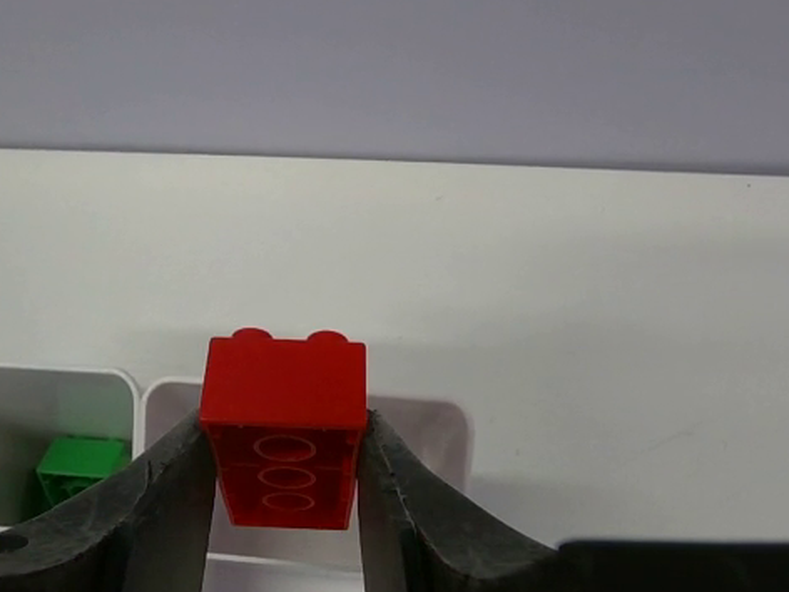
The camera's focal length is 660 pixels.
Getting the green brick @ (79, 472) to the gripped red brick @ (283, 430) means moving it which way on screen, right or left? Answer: Right
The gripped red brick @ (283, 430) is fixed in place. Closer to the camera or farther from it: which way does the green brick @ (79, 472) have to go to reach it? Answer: Closer
